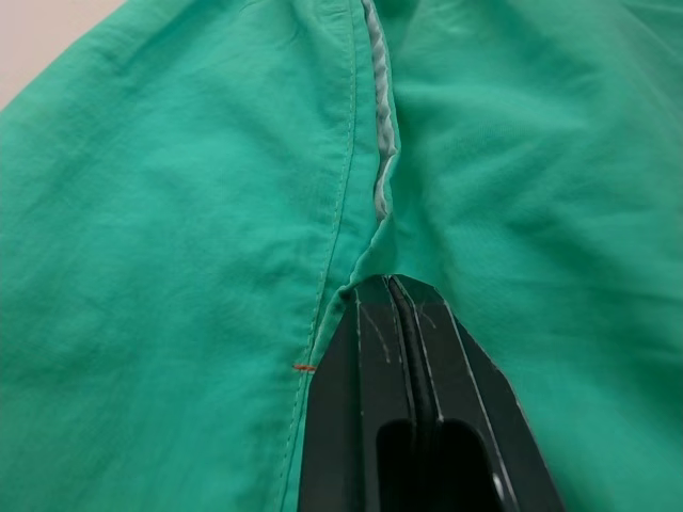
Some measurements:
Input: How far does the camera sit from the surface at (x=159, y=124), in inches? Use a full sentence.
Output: The camera is separated from the surface at (x=159, y=124) by 4.6 in.
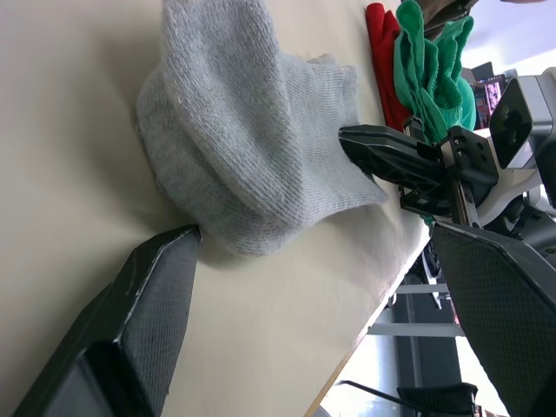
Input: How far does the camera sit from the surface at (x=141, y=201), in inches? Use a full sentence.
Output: The camera is separated from the surface at (x=141, y=201) by 3.5 in.
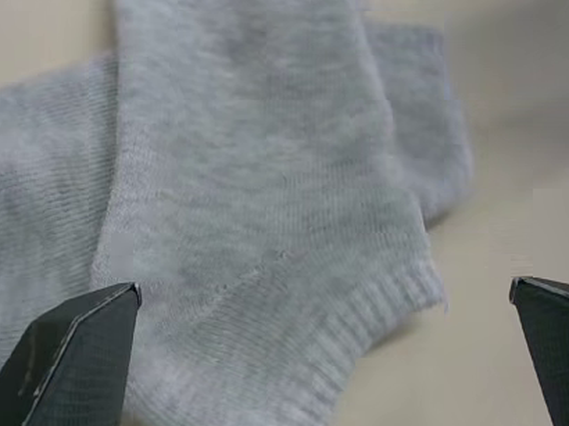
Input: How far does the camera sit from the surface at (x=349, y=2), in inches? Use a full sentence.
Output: The camera is separated from the surface at (x=349, y=2) by 7.0 in.
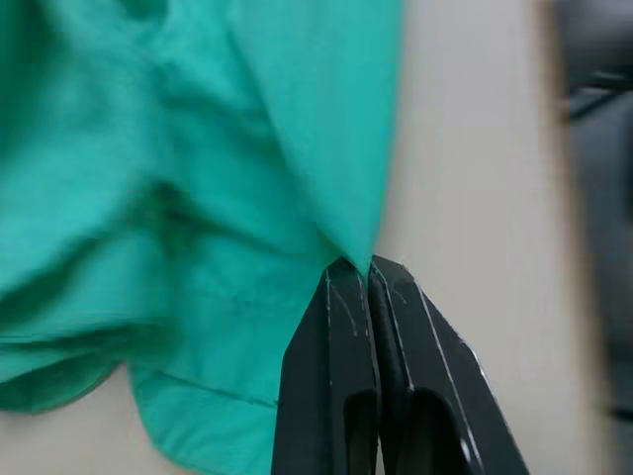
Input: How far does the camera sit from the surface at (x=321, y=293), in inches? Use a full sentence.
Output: The camera is separated from the surface at (x=321, y=293) by 2.9 in.
